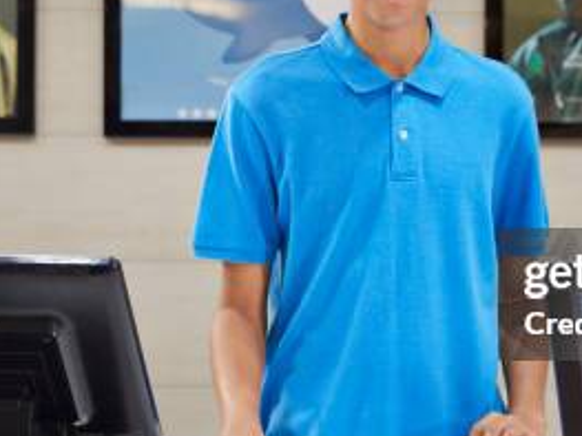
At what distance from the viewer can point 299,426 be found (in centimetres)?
227

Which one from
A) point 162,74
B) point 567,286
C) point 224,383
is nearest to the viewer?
point 567,286

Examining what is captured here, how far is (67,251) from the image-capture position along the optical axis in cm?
359

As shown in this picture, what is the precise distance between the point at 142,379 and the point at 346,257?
1.72 feet

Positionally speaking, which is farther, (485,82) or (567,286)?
(485,82)

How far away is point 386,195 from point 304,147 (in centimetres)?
16

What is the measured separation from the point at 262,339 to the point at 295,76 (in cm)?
44

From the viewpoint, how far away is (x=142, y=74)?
3.52m

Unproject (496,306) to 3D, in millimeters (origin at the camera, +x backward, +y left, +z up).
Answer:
(-2309, -347, -150)

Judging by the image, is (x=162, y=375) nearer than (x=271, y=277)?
No

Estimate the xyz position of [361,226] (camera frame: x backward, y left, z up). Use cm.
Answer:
(-222, -11, -1)

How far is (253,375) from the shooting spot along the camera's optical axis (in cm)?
226

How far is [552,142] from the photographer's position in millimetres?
3508

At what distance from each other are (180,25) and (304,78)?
1303 millimetres

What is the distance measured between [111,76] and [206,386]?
0.84 metres

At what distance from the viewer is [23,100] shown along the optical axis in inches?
139

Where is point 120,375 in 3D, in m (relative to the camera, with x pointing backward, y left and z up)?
(-1.80, 0.22, -0.20)

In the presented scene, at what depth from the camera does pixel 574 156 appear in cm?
351

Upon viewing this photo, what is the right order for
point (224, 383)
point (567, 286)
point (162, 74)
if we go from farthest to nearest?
point (162, 74), point (224, 383), point (567, 286)

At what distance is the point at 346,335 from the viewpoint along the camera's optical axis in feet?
7.31

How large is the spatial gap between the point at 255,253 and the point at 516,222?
1.49 ft

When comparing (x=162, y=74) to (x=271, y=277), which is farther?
(x=162, y=74)

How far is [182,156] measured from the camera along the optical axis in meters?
3.56
